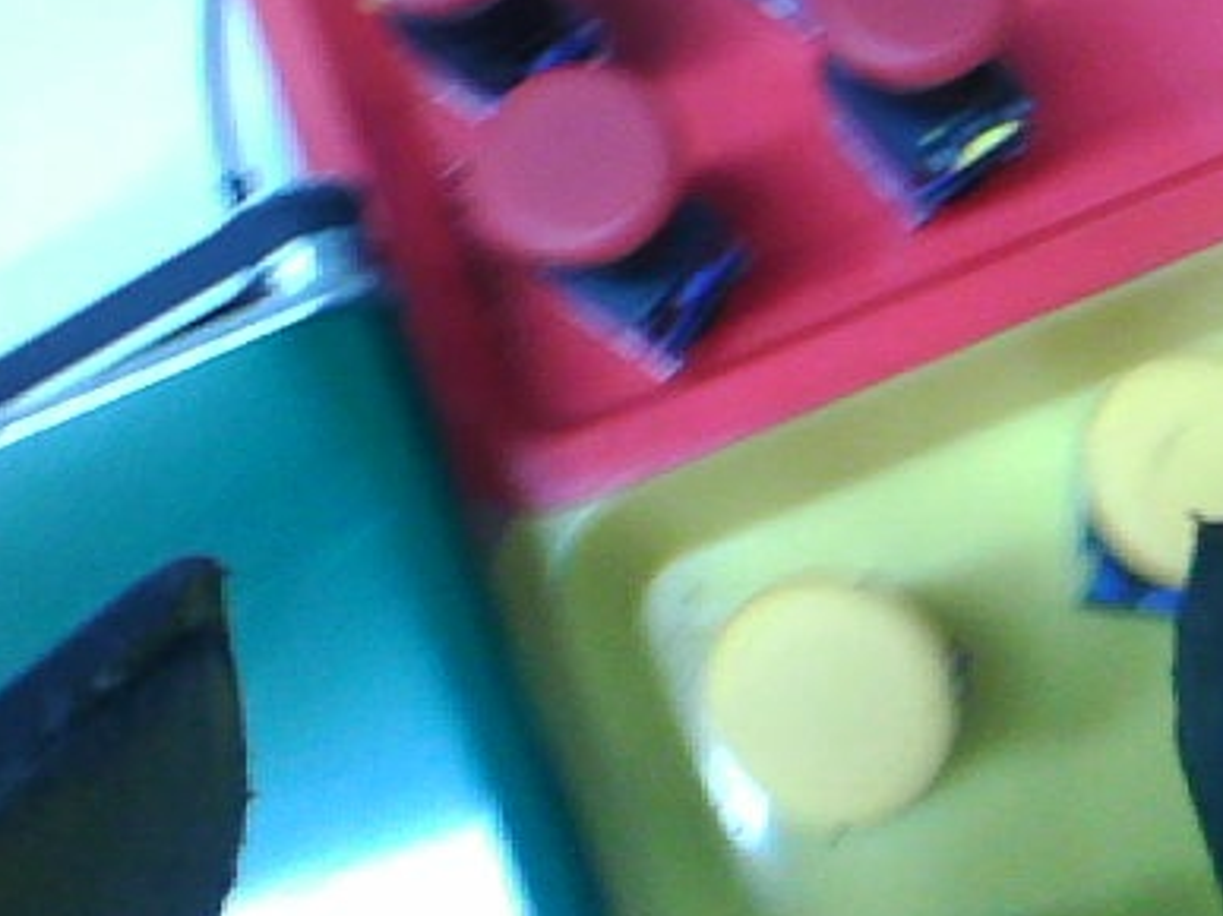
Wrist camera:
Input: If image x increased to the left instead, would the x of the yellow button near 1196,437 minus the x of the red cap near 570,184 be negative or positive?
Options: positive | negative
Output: negative
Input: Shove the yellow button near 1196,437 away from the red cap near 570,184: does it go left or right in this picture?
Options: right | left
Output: right
